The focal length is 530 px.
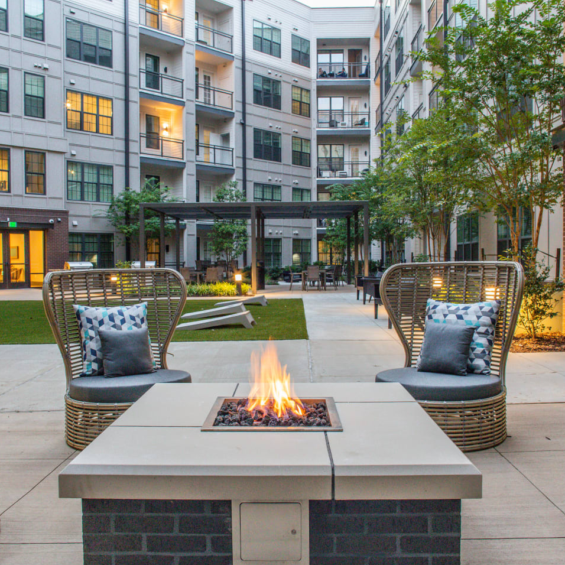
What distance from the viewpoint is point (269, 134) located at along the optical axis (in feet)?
89.8

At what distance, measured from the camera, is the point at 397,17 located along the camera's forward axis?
864 inches

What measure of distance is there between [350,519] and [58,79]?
71.9 feet

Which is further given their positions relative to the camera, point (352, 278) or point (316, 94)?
point (316, 94)

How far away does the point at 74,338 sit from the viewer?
3544 millimetres

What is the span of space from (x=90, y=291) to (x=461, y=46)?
6433 mm

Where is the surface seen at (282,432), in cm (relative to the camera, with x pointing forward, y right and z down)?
(215, 0, 61)

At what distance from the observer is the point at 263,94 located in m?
27.1

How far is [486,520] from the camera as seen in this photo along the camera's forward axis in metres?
2.43

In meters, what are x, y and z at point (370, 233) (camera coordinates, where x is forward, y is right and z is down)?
(21.75, 3.63, -2.02)

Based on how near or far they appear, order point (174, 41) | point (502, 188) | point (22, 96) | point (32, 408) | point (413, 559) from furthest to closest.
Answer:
point (174, 41) > point (22, 96) > point (502, 188) > point (32, 408) > point (413, 559)

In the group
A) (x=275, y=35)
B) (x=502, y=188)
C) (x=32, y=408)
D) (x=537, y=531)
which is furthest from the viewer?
(x=275, y=35)

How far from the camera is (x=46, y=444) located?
3434 mm

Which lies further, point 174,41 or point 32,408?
point 174,41

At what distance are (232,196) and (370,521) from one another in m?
22.4

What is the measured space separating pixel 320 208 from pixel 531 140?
37.3ft

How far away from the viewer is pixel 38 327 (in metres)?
8.93

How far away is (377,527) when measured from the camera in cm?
184

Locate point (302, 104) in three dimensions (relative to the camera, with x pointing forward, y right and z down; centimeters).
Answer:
(2896, 112, -979)

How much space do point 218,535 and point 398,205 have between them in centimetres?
1189

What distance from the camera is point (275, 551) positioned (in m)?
1.81

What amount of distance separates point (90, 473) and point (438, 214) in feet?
41.6

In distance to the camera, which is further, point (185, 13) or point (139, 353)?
point (185, 13)
